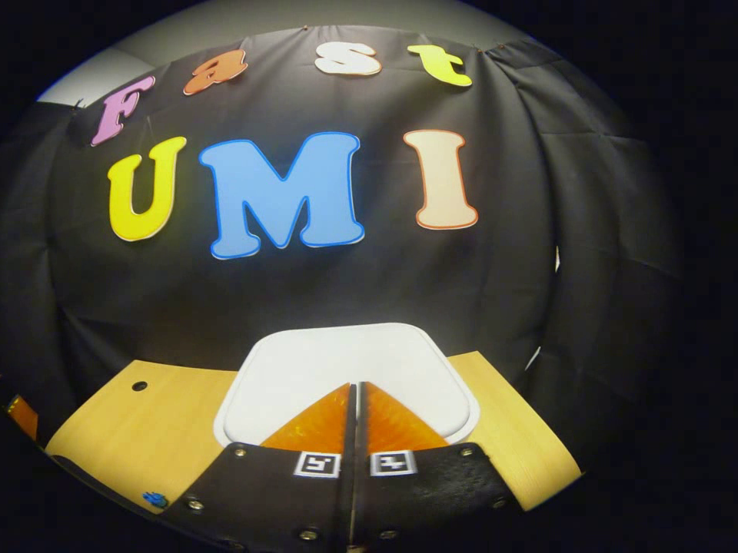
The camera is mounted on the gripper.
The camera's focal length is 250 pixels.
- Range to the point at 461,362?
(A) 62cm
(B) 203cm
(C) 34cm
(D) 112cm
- (A)
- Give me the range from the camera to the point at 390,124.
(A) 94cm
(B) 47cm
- (B)
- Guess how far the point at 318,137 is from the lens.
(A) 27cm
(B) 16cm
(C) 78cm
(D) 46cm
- (D)
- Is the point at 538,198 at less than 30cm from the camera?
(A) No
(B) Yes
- (A)
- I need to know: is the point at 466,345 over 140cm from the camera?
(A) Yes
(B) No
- (B)
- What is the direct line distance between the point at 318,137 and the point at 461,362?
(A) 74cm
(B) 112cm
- (A)
